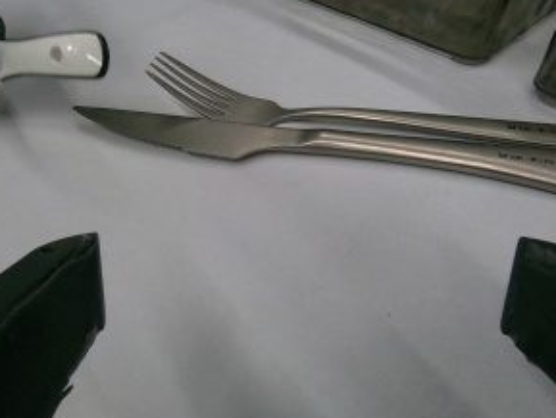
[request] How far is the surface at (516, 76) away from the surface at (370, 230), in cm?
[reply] 11.0
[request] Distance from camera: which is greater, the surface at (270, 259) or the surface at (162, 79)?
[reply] surface at (162, 79)
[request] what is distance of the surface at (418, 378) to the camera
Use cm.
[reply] 11.4
